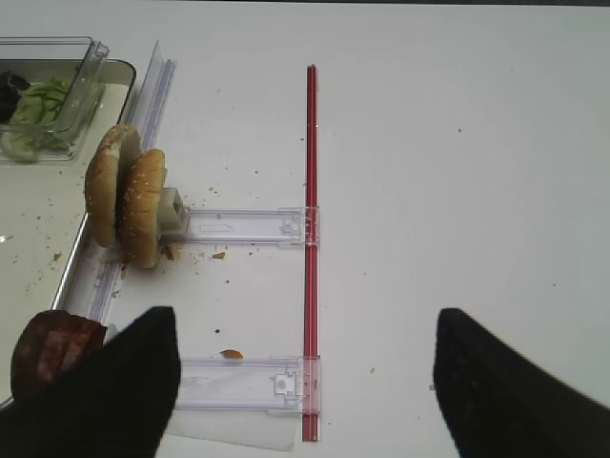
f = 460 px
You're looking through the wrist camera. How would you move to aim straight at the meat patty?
152 millimeters left and 104 millimeters down in the gripper's frame.

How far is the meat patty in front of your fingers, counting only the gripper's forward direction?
Roughly 135 millimeters ahead of the tips.

